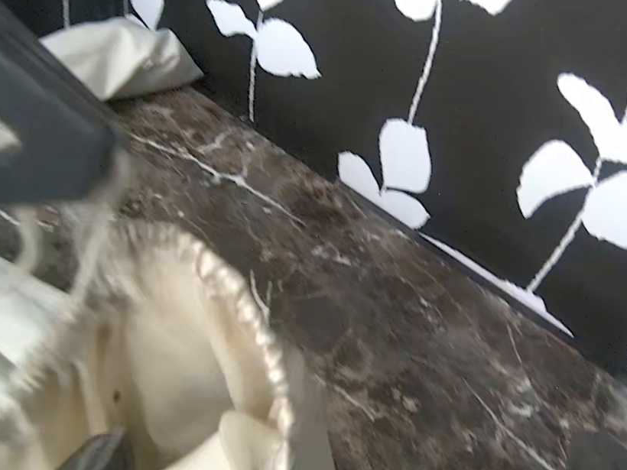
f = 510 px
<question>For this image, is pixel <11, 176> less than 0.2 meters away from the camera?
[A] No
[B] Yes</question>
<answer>[B] Yes</answer>
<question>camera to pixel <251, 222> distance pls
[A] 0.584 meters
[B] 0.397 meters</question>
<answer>[A] 0.584 meters</answer>
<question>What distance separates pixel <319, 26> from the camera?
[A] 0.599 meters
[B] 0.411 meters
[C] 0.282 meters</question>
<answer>[A] 0.599 meters</answer>
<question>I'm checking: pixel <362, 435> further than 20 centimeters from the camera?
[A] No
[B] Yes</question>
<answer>[B] Yes</answer>
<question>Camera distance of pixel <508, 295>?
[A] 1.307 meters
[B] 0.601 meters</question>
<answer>[B] 0.601 meters</answer>
